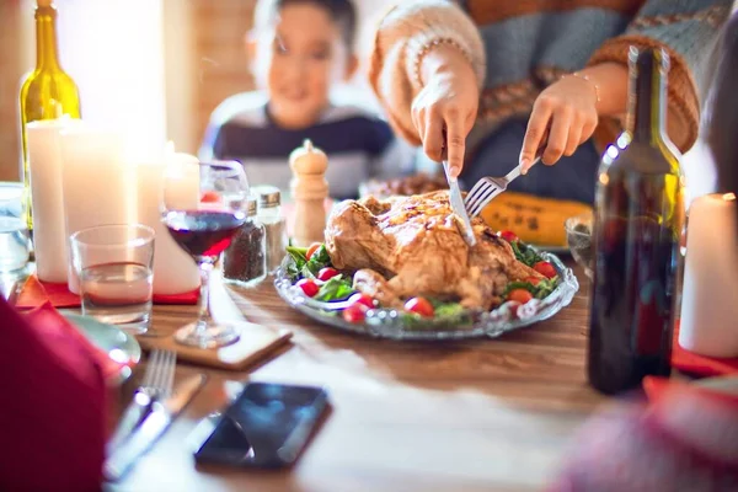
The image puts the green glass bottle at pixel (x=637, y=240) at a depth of 1.1m.
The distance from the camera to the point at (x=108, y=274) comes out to 1.3m.
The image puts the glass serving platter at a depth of 1.2m.
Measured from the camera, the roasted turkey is 1.3m away.
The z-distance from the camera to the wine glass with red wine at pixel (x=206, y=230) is 1.2m.
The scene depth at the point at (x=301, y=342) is 1.3m.
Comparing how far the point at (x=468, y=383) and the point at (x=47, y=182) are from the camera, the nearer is the point at (x=468, y=383).
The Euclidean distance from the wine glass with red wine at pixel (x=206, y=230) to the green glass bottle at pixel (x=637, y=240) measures 0.4m.
